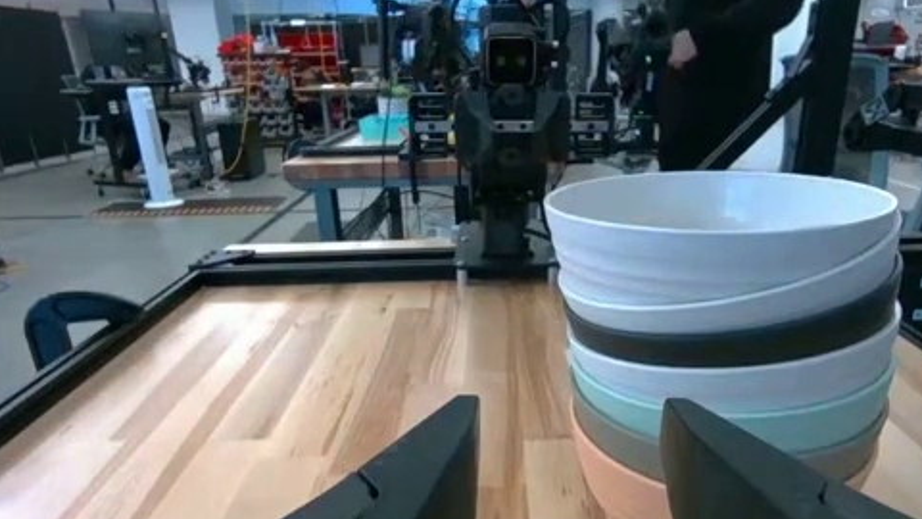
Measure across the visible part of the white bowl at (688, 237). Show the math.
Physical span ≈ 12.8 cm
Edge pixels: (556, 244), (889, 226)
Span in pixels = √((889 - 556)² + (244 - 226)²) = 333 px
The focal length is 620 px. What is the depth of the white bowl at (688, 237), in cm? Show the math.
Distance from the camera = focal length · physical span / span in pixels = 620 · 12.8 / 333 = 23.8 cm
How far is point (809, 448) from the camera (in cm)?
24.8
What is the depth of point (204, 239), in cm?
398.6
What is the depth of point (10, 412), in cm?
45.5
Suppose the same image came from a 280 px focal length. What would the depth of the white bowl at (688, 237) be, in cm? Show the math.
Distance from the camera = focal length · physical span / span in pixels = 280 · 12.8 / 333 = 10.8 cm
